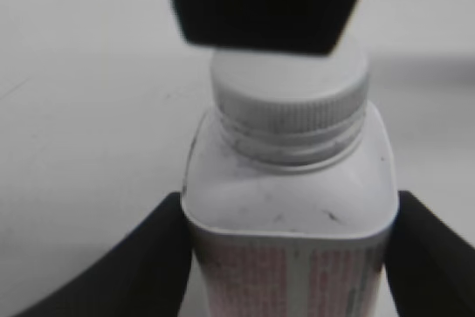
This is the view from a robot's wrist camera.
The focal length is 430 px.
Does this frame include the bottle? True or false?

True

